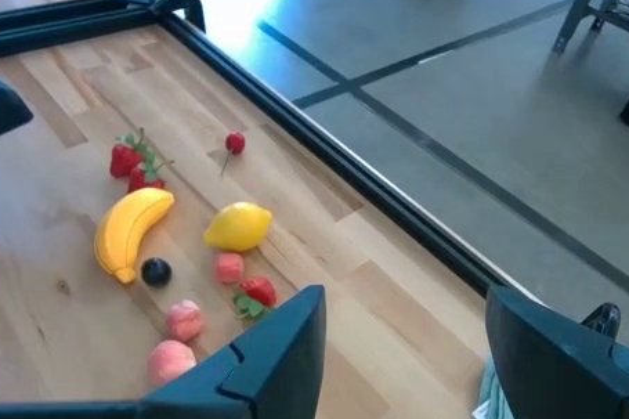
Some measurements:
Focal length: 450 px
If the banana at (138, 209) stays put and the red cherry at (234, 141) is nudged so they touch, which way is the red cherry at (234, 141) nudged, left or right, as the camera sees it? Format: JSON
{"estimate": "left"}
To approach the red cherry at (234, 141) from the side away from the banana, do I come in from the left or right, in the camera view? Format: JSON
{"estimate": "right"}
